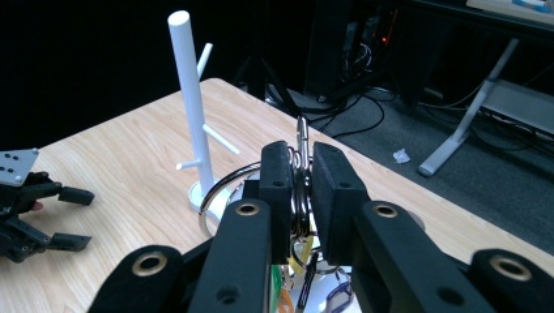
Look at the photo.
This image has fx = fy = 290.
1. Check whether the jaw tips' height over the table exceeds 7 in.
yes
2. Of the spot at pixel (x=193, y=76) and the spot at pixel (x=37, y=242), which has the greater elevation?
the spot at pixel (x=193, y=76)
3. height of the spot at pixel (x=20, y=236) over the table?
2.4 in
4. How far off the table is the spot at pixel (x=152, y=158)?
0.0 in
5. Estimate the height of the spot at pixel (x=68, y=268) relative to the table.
0.0 in
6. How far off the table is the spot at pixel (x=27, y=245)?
2.2 in
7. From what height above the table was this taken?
13.5 in
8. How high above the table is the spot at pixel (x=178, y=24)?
10.1 in
